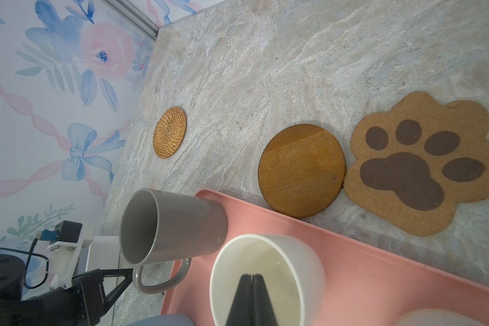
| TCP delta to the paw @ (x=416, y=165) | right by 156 millimetres, up by 7 millimetres, forward by 107 millimetres |
